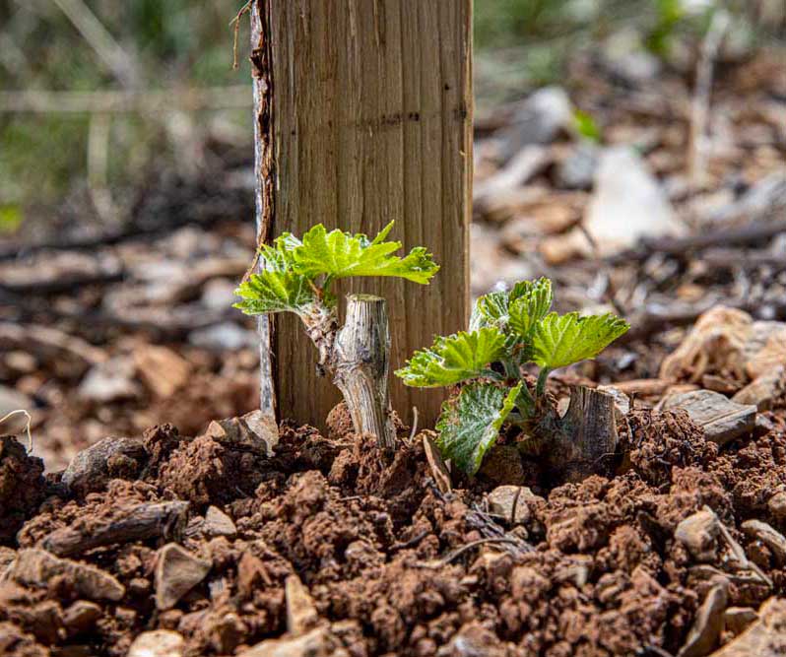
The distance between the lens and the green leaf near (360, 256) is 36.5 cm.
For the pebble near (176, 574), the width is 1.1 cm.
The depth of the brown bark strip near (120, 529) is 34.9 cm.
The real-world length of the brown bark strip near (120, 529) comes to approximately 3.9 cm.
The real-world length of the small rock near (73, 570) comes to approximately 2.8 cm.
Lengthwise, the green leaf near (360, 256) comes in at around 4.0 cm.
